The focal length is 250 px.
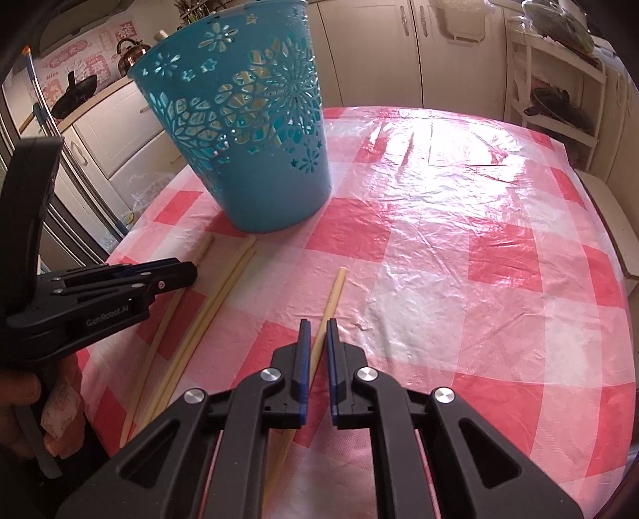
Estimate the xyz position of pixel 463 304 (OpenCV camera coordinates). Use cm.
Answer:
(8.0, 2.1, 11.9)

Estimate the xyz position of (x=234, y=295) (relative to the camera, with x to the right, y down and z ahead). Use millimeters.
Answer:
(-58, 19, 160)

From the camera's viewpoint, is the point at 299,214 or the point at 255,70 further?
the point at 299,214

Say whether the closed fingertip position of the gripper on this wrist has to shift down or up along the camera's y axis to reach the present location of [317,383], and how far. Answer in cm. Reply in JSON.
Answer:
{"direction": "down", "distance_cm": 2.2}

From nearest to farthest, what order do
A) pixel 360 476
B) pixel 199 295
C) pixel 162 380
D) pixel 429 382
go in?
pixel 360 476 < pixel 429 382 < pixel 162 380 < pixel 199 295

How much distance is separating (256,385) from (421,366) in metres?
0.08

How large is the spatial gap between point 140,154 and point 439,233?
1.23 m

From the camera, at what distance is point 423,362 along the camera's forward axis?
0.352 ft

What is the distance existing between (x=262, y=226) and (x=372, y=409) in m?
0.15

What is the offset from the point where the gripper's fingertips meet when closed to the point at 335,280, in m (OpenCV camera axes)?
(0.009, -0.028, 0.021)

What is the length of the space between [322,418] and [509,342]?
105 mm

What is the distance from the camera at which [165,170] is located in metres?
0.98

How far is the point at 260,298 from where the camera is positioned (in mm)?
154

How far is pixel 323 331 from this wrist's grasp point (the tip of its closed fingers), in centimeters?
0.3

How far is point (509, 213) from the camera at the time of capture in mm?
145

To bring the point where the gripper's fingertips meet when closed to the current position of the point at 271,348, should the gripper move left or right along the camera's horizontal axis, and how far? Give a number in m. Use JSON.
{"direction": "left", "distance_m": 0.028}

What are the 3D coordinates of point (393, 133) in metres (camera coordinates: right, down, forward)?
(0.086, -0.155, 0.246)

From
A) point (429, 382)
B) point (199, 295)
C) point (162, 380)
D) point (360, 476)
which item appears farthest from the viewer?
point (199, 295)

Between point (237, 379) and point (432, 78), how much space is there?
112.4 centimetres

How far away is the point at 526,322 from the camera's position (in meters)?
0.10

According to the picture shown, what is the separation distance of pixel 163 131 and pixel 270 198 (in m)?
1.21

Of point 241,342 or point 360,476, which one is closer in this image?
point 360,476

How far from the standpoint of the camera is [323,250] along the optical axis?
6.57 inches

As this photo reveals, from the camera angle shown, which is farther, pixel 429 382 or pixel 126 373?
pixel 126 373

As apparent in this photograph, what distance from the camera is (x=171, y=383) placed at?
0.13 meters

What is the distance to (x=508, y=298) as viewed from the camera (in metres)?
0.11

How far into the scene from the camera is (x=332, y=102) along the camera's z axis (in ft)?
3.19
